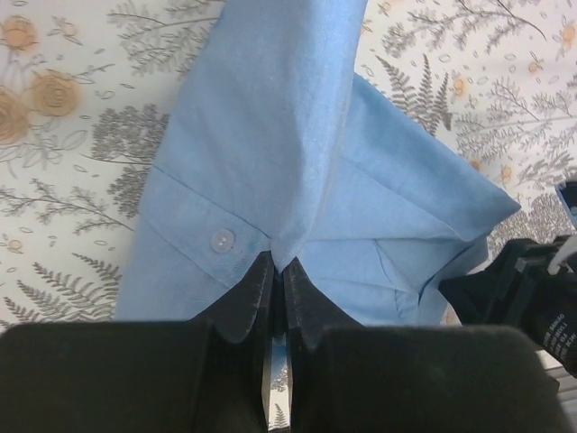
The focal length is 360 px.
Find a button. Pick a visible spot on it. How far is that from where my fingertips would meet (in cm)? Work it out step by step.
Where the fingertips would meet: pixel (278, 262), depth ~ 14.9 cm
Button: pixel (221, 241), depth ~ 23.2 cm
Ahead = object depth - fingertip depth = 23.2 - 14.9 = 8.3 cm
Right of the fingertips ~ -3.8 cm
Down from the fingertips ~ -0.4 cm
Distance = sqrt(ahead**2 + right**2 + down**2) = sqrt(8.3**2 + (-3.8)**2 + (-0.4)**2) = 9.1 cm
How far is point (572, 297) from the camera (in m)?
0.249
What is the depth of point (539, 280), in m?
0.249
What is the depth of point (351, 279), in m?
0.319
